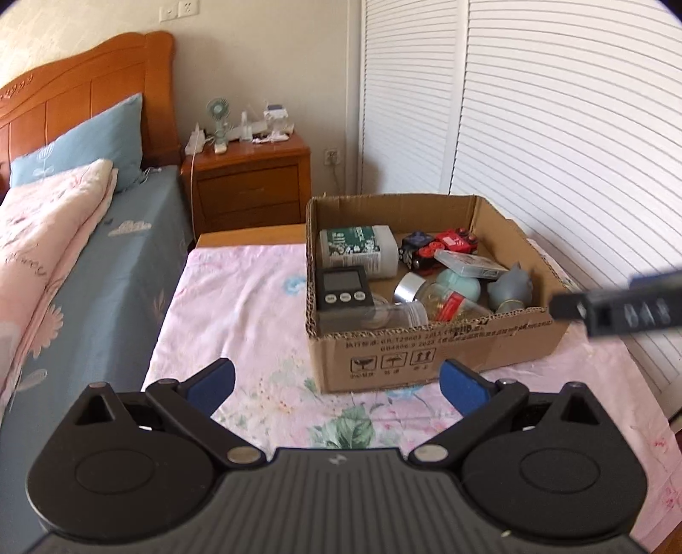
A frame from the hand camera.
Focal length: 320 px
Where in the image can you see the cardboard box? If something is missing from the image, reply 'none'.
(431, 345)
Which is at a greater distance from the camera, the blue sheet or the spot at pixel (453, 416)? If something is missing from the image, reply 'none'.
the blue sheet
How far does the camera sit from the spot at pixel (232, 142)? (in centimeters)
113.5cm
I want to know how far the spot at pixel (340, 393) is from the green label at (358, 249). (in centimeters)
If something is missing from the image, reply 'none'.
14.8cm
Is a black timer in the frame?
yes
